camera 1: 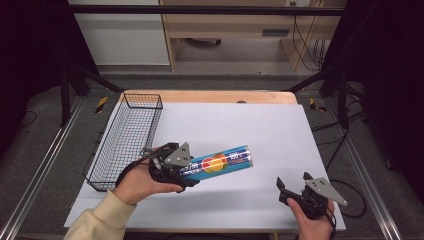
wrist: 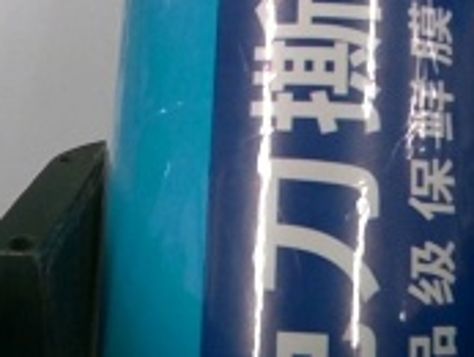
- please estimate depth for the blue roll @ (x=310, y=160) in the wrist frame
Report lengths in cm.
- 6.8 cm
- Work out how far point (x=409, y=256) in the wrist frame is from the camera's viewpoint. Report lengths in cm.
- 6.7 cm
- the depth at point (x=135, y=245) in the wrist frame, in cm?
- 7.5 cm
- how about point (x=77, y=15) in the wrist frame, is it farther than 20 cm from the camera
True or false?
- true
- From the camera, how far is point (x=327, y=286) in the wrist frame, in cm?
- 6.6 cm
